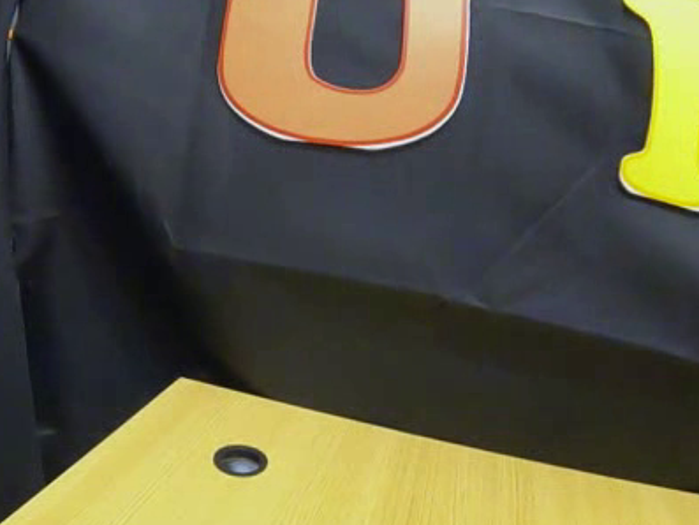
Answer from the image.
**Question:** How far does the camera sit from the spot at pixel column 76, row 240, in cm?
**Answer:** 65.7 cm.

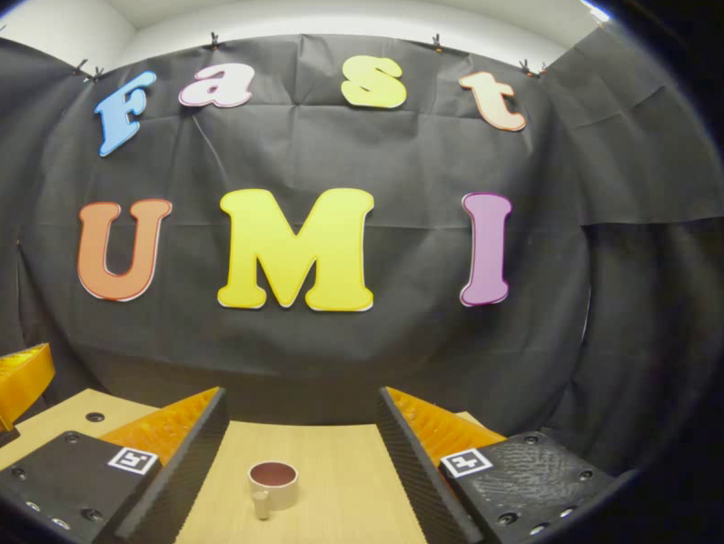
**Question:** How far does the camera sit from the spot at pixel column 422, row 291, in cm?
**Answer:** 68.4 cm.

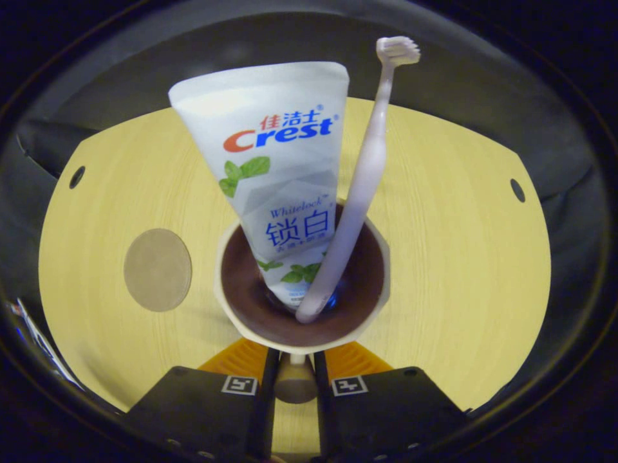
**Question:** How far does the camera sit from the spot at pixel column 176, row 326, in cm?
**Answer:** 15.0 cm.

